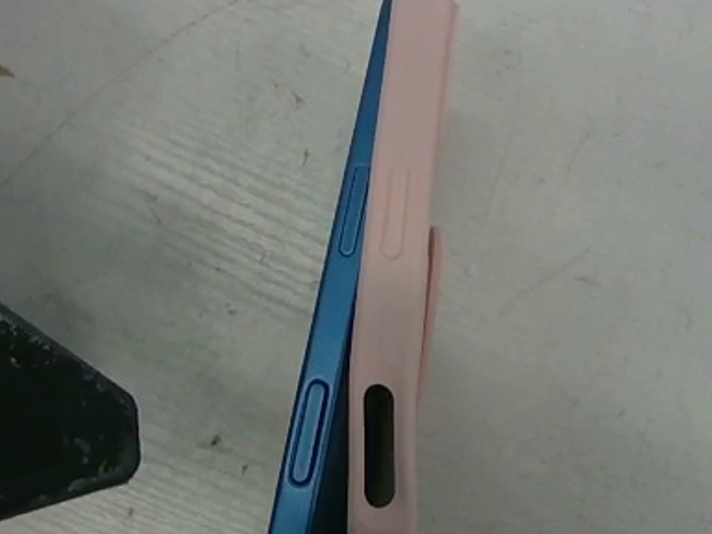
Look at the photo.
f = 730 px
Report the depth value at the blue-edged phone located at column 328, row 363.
4.7 in
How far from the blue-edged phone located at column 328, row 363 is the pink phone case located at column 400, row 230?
1.0 in
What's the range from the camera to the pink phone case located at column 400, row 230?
4.5 in
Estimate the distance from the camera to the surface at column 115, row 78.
7.6 in
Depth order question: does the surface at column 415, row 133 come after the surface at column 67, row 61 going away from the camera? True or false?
false
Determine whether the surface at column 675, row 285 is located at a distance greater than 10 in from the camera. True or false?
false
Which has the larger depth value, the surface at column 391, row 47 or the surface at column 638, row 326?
the surface at column 638, row 326
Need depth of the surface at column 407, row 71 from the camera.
4.6 in
